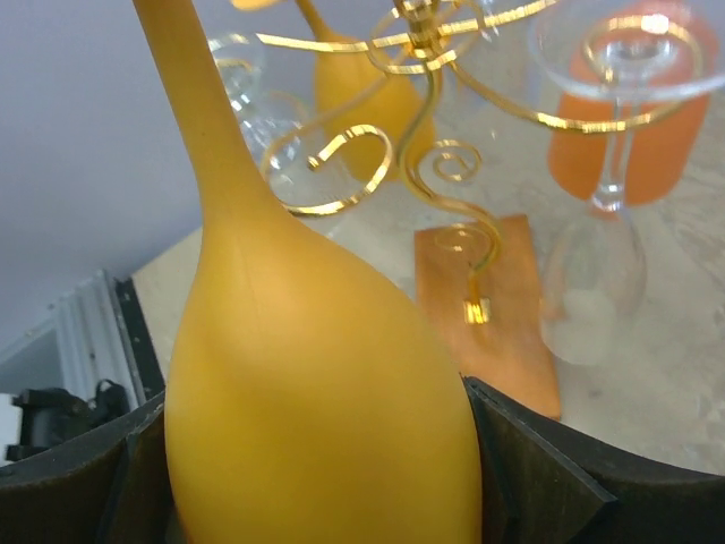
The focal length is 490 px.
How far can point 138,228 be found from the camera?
0.686m

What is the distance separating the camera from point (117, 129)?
1.901 feet

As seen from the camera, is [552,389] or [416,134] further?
[552,389]

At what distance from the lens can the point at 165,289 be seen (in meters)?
0.660

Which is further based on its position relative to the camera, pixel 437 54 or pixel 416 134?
pixel 416 134

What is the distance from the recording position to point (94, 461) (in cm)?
7.3

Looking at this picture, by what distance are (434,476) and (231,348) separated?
0.140 feet

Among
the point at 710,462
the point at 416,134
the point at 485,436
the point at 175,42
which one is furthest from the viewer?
the point at 710,462

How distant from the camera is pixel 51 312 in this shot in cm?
69.5

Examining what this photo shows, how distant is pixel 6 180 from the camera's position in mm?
553

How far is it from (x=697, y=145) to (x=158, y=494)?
0.610 metres

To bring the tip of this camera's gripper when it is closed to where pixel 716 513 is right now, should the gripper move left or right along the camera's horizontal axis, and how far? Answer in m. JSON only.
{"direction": "right", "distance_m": 0.042}

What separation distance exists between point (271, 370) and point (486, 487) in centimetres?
5.9

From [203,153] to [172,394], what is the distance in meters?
0.044

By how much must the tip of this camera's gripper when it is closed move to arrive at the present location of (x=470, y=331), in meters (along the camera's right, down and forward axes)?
(0.112, 0.020, 0.333)

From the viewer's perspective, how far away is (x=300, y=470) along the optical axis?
0.078 m

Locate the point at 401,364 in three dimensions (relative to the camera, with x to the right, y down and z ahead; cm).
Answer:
(0.7, 1.7, 8.8)

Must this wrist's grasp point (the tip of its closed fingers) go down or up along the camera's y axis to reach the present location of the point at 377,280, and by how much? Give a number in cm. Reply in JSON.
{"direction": "up", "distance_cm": 3.6}

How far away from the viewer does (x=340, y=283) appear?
3.40 inches

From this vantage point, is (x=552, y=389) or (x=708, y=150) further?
(x=708, y=150)

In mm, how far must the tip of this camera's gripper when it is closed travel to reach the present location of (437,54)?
176

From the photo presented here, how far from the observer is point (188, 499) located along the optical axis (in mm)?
84

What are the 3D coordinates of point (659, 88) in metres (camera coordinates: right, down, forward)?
(0.087, -0.053, 0.147)

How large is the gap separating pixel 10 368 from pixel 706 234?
86.1cm

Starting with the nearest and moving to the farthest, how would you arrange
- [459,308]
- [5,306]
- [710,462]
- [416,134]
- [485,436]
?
[485,436] → [416,134] → [710,462] → [459,308] → [5,306]

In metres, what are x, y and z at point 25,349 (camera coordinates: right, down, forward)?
(-0.481, 0.111, 0.673)

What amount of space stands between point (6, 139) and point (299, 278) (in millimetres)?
606
